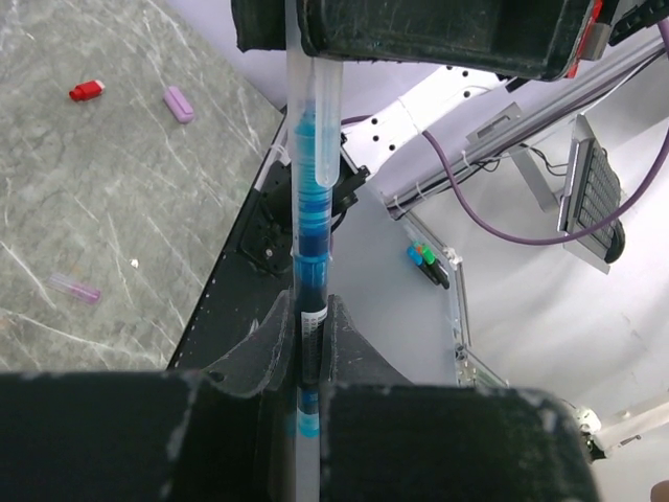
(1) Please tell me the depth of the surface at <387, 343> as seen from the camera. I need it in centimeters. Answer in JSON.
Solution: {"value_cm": 63.8}
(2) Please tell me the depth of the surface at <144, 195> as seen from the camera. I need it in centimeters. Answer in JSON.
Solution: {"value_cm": 43.3}
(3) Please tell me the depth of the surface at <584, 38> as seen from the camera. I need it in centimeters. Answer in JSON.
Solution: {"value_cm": 10.8}
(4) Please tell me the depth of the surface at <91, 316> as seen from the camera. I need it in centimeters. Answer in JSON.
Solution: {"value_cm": 34.1}
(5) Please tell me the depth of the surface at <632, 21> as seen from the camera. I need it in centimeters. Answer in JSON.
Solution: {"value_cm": 21.1}
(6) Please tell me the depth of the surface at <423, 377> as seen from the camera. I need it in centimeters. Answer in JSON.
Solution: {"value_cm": 67.8}
